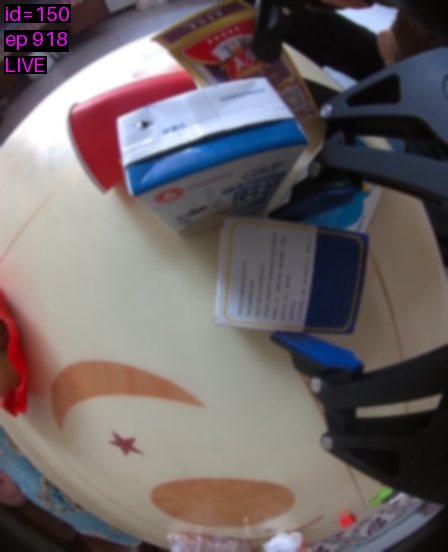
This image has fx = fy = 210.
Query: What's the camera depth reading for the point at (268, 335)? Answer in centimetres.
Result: The distance between the lens and the point at (268, 335) is 14.5 centimeters.
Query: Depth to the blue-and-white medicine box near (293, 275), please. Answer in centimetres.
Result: The camera depth at the blue-and-white medicine box near (293, 275) is 10.7 centimeters.
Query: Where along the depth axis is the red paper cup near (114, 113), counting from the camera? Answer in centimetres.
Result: From the viewpoint of this photo, the red paper cup near (114, 113) is 8.8 centimeters away.
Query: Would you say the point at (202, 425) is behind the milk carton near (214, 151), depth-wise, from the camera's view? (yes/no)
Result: Yes.
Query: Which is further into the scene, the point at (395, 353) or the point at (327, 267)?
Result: Between the point at (327, 267) and the point at (395, 353), the one that lies farther from the camera is the point at (395, 353).
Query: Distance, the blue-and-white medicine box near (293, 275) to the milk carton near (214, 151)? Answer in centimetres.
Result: In the real scene, the blue-and-white medicine box near (293, 275) and the milk carton near (214, 151) are separated by 7.4 centimeters, point to point.
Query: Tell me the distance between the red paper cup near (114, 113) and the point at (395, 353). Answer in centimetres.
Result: The distance of the red paper cup near (114, 113) from the point at (395, 353) is about 29.9 centimeters.
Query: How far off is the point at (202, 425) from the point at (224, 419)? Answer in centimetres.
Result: Measured point to point, the point at (224, 419) and the point at (202, 425) are 2.1 centimeters apart.
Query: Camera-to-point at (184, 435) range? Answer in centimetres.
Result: From where the picture was taken, the point at (184, 435) is about 14.7 centimeters away.
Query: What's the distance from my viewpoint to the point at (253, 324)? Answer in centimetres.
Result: The distance between the lens and the point at (253, 324) is 11.6 centimeters.
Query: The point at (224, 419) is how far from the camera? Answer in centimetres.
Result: Looking through the camera, the point at (224, 419) is about 14.7 centimeters away.
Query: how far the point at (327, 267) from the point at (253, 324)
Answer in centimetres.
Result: Measured in 3D, the distance from the point at (327, 267) to the point at (253, 324) is 5.1 centimeters.
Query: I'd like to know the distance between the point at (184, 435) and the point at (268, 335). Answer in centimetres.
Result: A straight line from the point at (184, 435) to the point at (268, 335) would be 11.9 centimeters long.
